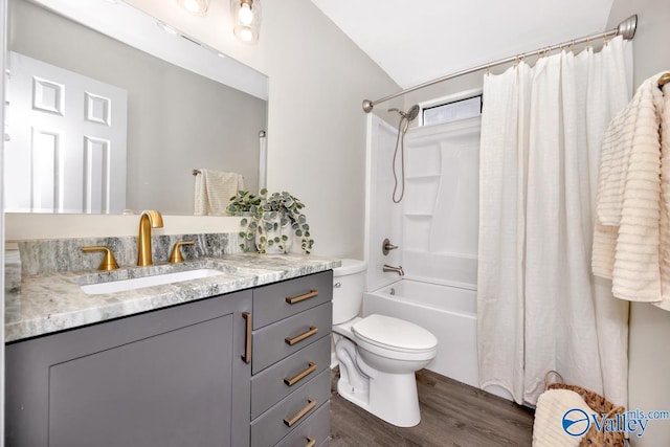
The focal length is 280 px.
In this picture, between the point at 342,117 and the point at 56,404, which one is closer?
the point at 56,404

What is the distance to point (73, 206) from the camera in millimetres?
906

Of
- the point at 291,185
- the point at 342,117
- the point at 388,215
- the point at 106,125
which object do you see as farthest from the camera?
the point at 388,215

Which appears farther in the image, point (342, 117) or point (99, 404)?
point (342, 117)

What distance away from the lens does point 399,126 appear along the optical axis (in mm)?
2729

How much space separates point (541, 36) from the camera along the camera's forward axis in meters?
2.01

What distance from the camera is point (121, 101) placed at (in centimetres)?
101

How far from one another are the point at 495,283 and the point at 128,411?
6.35ft

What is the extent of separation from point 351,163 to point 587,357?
1.84 meters

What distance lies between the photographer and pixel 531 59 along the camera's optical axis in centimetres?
221

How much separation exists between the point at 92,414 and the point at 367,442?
1291 mm

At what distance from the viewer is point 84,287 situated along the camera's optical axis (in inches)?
32.7

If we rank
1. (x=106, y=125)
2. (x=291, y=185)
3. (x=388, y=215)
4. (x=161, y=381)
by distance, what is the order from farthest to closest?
(x=388, y=215)
(x=291, y=185)
(x=106, y=125)
(x=161, y=381)

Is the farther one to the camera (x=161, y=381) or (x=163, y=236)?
(x=163, y=236)

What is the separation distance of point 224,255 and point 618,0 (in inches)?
103

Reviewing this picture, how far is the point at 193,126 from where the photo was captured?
48.0 inches

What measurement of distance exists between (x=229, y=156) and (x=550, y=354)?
82.7 inches

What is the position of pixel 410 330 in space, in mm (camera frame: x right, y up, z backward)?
(446, -628, -1635)

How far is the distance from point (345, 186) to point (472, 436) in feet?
5.44

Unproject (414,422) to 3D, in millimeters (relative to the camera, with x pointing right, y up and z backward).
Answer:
(431, -1084, -1515)

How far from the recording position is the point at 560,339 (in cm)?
163

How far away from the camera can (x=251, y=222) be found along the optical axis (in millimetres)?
1380

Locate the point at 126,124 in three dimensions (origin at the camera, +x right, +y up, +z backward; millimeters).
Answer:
(-765, 364, -1019)
